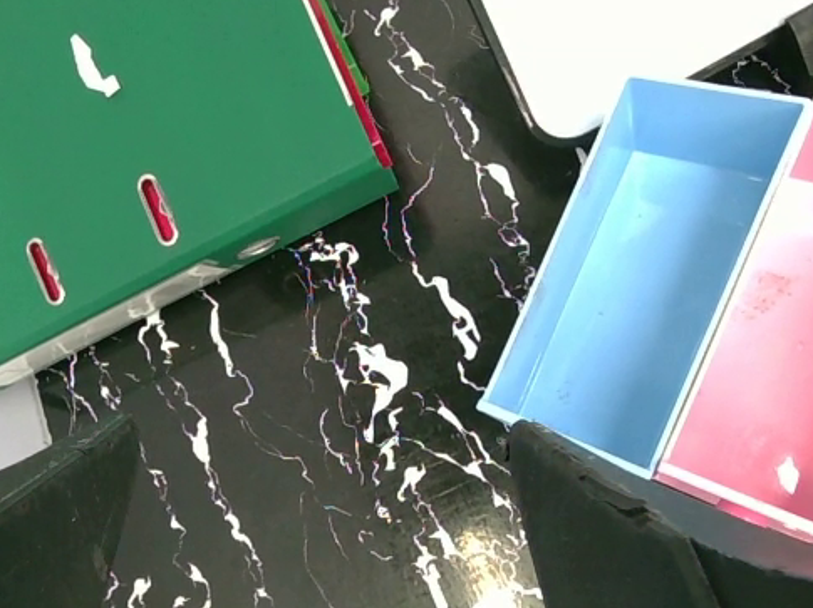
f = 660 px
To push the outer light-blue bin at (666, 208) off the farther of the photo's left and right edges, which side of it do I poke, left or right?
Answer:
right
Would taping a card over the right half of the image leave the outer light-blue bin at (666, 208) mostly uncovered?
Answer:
no
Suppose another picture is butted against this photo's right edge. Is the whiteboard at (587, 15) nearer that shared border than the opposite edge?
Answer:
yes
